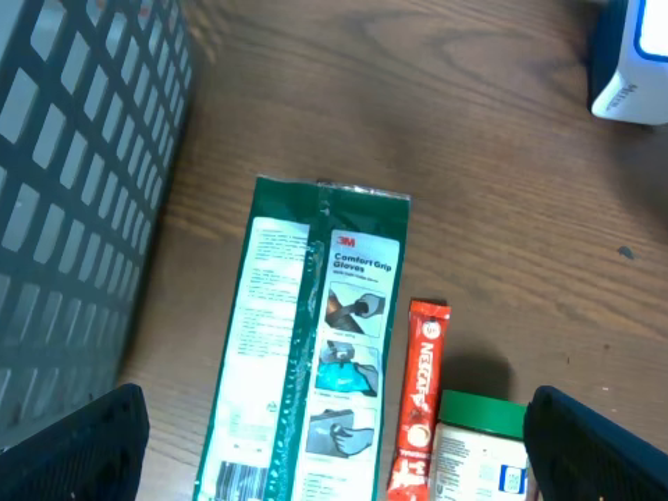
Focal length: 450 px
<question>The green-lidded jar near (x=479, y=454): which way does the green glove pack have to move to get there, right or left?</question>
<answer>Right.</answer>
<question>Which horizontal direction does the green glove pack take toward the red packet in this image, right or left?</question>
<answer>Right.</answer>
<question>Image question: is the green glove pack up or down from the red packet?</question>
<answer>Down.</answer>
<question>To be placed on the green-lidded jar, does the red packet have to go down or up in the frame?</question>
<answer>Down.</answer>
